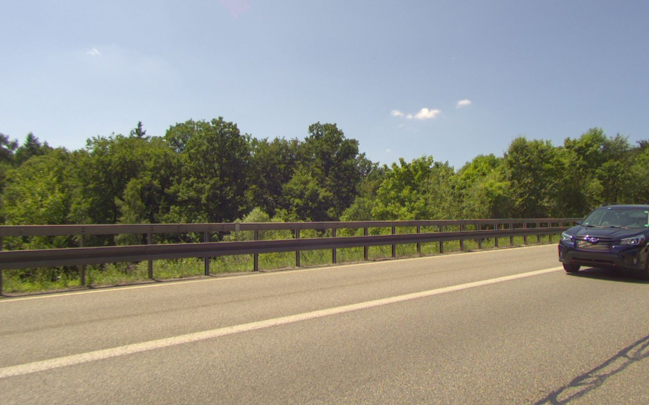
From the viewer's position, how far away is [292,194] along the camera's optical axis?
6395 cm

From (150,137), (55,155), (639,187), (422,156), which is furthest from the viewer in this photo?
(55,155)

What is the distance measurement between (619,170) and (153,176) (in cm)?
5400

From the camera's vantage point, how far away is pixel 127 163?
2374 inches

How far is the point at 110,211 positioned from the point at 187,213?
1164 centimetres

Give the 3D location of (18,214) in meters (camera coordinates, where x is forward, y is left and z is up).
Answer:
(13.12, 8.94, -0.34)

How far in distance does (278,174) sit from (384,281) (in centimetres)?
6154

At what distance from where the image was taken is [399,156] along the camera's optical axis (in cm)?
3570

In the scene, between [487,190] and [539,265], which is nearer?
[539,265]

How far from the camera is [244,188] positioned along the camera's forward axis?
67378 mm

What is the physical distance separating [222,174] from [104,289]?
1962 inches

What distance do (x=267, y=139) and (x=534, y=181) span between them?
146 ft

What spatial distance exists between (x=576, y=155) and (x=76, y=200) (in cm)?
5684

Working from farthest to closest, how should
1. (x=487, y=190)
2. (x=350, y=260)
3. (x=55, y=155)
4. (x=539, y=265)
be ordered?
(x=55, y=155) > (x=487, y=190) > (x=350, y=260) > (x=539, y=265)

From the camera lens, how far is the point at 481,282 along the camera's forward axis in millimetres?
9296

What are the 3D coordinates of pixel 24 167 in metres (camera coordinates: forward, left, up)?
(74.34, 49.53, 5.60)

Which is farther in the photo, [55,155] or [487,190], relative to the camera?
[55,155]

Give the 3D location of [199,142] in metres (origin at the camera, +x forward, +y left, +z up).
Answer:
(56.06, 15.47, 7.13)

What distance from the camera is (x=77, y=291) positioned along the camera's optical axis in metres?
8.31

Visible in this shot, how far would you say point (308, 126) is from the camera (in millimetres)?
77609

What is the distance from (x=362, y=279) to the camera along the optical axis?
31.3 ft

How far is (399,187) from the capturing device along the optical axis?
36.3 m

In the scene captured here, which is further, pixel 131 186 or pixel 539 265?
pixel 131 186
